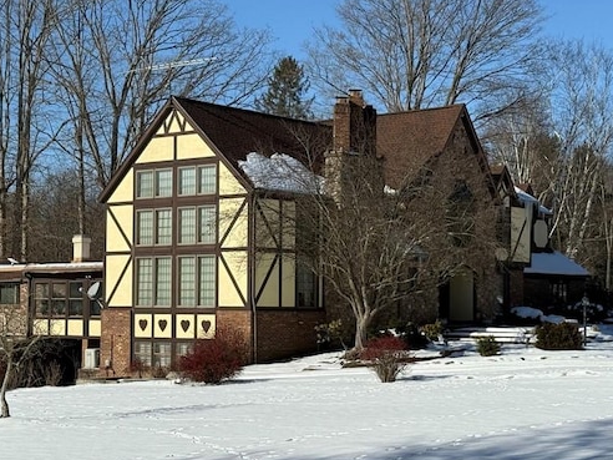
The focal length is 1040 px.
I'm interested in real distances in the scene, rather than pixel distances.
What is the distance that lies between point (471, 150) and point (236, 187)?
11.1m

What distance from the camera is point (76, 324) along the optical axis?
3871 cm

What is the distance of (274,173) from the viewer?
1351 inches

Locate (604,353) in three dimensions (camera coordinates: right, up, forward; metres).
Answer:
(8.98, -3.71, 31.04)

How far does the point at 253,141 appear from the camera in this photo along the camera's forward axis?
3598 cm

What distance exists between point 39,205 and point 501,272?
111 ft

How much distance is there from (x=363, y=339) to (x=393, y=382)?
6.58 metres

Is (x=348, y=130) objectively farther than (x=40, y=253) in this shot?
No

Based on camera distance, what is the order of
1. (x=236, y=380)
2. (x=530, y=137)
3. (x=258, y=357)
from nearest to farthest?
(x=236, y=380), (x=258, y=357), (x=530, y=137)

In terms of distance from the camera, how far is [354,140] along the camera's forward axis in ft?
119

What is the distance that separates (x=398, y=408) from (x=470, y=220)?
46.3ft

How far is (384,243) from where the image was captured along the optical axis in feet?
105

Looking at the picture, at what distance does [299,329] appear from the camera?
34.6m

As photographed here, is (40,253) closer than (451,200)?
No

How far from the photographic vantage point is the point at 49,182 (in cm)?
6586

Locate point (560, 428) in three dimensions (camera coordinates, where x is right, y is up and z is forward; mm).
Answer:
(4059, -3171, 16484)

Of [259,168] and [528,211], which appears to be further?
[528,211]

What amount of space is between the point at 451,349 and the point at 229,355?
8.80 meters

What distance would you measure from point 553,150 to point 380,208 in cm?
3110

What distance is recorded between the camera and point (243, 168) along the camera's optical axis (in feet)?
111

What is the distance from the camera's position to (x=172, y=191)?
35.5 metres

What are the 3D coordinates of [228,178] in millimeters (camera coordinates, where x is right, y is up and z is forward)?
(-2556, 1676, 34109)

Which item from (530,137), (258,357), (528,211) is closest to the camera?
(258,357)
